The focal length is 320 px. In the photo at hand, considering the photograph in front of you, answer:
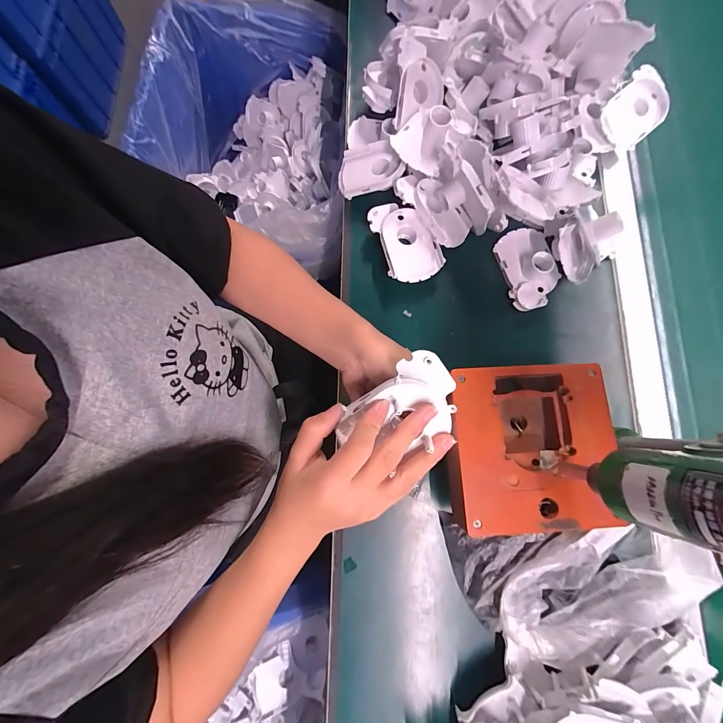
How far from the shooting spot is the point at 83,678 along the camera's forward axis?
188 millimetres

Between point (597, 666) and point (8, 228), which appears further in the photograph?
point (597, 666)

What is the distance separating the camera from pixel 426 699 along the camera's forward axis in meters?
0.323

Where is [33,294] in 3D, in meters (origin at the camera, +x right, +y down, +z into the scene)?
(-0.180, -0.037, 0.178)

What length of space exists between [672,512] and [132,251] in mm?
350

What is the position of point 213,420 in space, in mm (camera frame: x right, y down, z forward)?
(-131, 52, 288)

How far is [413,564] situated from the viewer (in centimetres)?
34.8

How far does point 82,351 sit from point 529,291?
0.430m

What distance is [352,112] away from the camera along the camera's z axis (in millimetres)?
448

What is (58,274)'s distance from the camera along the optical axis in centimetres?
18.5

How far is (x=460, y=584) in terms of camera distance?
1.111ft

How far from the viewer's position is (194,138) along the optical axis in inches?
26.78

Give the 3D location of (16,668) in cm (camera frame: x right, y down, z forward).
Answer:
(-17.0, 15.1, 16.0)

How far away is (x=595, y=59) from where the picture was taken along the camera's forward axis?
362mm

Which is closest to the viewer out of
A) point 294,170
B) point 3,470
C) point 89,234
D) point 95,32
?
point 3,470

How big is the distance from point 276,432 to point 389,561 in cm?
18.6

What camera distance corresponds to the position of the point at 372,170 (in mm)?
410

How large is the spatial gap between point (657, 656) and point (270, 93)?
3.592 feet

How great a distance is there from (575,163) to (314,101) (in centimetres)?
54.8

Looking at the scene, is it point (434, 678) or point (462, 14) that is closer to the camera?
point (434, 678)

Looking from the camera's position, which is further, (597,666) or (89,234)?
(597,666)

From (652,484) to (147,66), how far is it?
928 millimetres

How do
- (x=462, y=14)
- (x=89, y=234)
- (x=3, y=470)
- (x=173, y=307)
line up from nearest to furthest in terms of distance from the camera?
(x=3, y=470) < (x=89, y=234) < (x=173, y=307) < (x=462, y=14)
